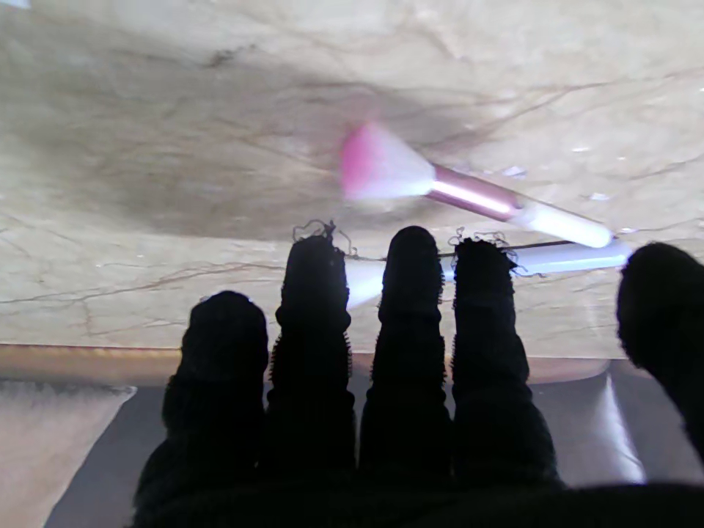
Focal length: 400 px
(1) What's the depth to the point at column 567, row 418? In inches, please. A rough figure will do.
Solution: 20
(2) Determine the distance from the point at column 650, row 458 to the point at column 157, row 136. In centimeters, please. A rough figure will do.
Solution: 65
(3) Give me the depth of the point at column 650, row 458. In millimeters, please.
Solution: 494
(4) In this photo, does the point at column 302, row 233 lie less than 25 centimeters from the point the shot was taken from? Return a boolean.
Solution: True
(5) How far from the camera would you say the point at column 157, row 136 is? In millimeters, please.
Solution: 130
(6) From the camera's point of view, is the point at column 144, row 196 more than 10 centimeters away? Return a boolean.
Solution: True
